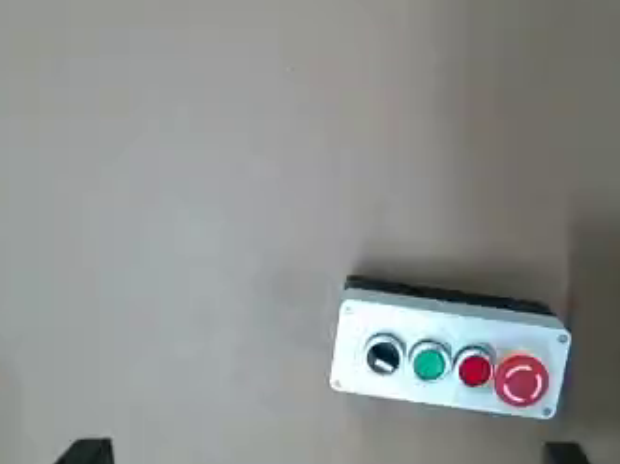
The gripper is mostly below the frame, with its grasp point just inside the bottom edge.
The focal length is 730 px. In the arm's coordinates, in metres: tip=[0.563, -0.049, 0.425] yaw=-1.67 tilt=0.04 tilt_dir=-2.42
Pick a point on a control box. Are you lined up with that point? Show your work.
Control box: pixel (448, 360)
Going straight down, the gripper lands at: (355, 199)
Offset right in the picture ≈ 0.067 m
Offset up in the picture ≈ -0.108 m
Picture right, in the arm's axes = (cos(yaw), sin(yaw)) = (cos(-1.67), sin(-1.67)) = (-0.099, -0.995)
Picture up, in the arm's axes = (-sin(yaw), cos(yaw)) = (0.995, -0.099)
Move = offset right · picture right + offset up · picture up = 0.067 · (-0.099, -0.995) + (-0.108) · (0.995, -0.099) = (-0.114, -0.056) m
New position = tip + move = (0.563, -0.049) + (-0.114, -0.056) = (0.449, -0.105) m
Length of the move = √((-0.114)² + (-0.056)²) = 0.127 m
Lined up (within 0.02 m)? 0.127 ≥ 0.02, so no
